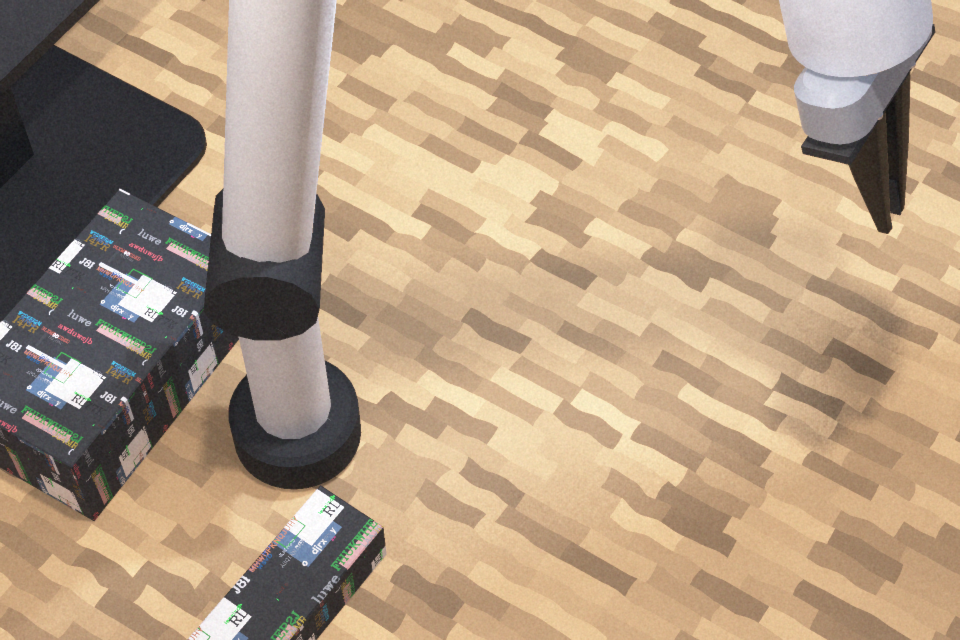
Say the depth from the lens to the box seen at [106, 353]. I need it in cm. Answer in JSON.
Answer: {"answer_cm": 96.2}
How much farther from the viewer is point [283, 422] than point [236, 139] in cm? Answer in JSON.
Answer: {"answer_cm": 19.5}
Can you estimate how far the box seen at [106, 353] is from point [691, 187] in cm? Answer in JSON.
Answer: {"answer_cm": 39.4}
